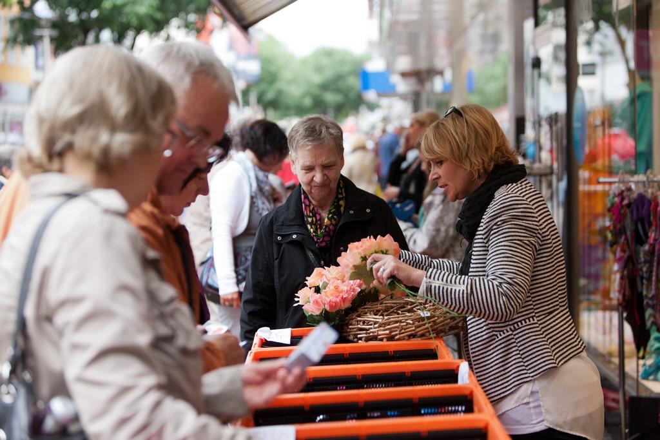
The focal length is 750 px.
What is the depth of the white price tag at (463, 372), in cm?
228.9
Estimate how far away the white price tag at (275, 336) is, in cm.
299.2
